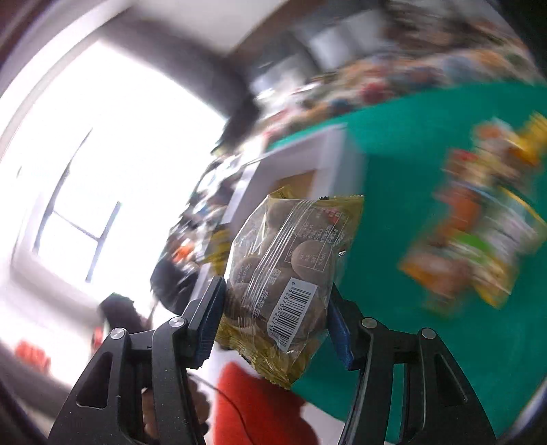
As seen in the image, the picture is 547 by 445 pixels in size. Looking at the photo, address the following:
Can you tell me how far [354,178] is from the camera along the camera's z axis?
1.325ft

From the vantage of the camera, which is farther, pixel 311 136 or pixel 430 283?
pixel 311 136

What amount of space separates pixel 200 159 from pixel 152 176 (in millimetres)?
550

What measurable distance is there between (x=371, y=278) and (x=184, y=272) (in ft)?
2.49

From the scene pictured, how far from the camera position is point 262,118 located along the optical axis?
1.43 metres

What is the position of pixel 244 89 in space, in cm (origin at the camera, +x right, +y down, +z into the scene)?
(-23.4, -120.0, 157.4)

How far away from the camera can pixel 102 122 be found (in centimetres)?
137.5

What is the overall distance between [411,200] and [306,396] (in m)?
0.37

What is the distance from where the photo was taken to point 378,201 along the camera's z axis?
13.74 inches

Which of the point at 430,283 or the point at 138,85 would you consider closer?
the point at 430,283

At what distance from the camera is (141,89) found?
1349mm

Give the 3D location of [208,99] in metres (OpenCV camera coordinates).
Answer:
(-0.541, -1.092, 1.536)

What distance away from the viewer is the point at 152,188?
196.5 cm

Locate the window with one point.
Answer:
[102,164]

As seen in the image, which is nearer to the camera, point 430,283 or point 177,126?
point 430,283

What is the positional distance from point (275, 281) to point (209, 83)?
1913 millimetres

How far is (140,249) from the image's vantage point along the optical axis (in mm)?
2211

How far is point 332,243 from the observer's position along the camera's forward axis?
0.359 ft
